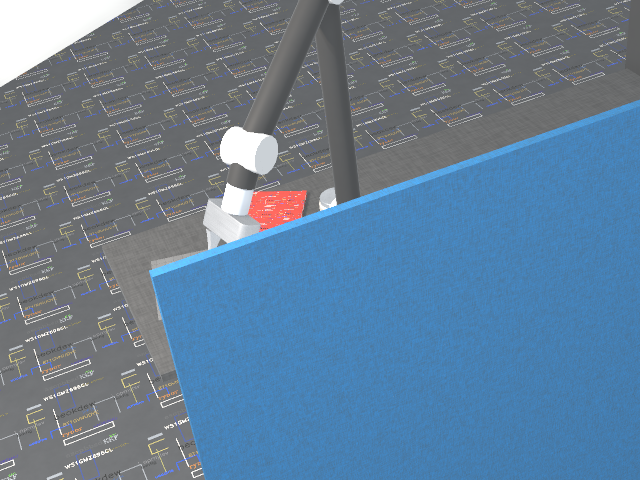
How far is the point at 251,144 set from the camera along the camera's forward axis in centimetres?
191.4

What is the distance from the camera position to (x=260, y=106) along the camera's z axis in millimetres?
1955

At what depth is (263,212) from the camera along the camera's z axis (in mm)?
2767

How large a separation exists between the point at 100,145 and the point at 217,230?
2.57 meters

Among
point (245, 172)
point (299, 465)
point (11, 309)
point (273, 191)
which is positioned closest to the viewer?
point (245, 172)

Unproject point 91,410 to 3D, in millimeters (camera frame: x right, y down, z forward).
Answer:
(-711, 531, 3173)

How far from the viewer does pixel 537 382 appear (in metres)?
2.31

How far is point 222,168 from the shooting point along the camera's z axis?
418.1 centimetres

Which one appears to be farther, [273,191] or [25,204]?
[25,204]

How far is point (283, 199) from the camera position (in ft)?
9.20

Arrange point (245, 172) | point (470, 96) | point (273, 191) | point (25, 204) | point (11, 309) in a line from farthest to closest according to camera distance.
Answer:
point (470, 96) > point (25, 204) > point (11, 309) > point (273, 191) > point (245, 172)

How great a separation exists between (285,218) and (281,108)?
78.7 cm

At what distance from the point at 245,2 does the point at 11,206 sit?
1.93 m

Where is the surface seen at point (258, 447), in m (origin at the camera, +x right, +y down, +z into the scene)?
(-0.123, 0.415, 2.037)

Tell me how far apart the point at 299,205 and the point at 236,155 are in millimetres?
853

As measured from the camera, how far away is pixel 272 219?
273.7 cm

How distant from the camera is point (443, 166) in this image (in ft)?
9.44

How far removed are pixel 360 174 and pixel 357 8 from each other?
2551 mm

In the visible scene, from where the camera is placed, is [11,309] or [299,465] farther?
[11,309]

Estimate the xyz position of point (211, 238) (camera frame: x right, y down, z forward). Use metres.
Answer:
(-0.218, -0.003, 2.043)

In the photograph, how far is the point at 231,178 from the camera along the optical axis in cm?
195.6

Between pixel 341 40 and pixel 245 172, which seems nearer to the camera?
pixel 245 172

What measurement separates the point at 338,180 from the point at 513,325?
1.704 ft
